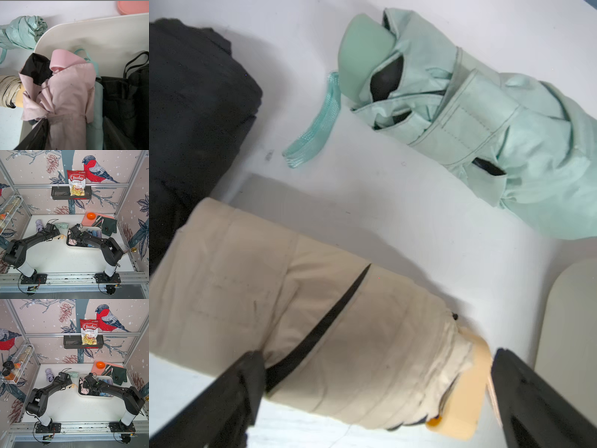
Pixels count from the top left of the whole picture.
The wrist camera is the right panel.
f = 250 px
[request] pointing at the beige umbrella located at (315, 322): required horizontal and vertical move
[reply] 27 mm to the left, 2 mm up
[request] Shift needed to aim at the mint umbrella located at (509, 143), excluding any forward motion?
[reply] 68 mm to the right, 62 mm up
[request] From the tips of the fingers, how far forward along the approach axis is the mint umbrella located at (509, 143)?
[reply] 71 mm
